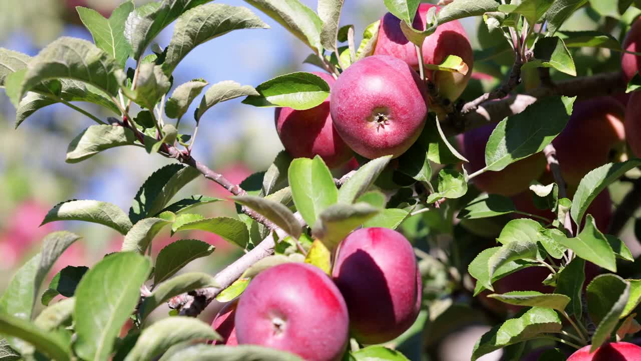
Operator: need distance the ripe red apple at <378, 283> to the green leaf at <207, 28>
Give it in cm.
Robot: The distance is about 21.3 centimeters.
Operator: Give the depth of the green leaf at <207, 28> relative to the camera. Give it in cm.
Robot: 61.8 centimeters, roughly.
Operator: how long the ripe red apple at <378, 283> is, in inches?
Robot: 2.7 inches.
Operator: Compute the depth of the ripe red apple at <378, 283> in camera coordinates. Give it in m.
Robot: I'd estimate 0.545 meters.
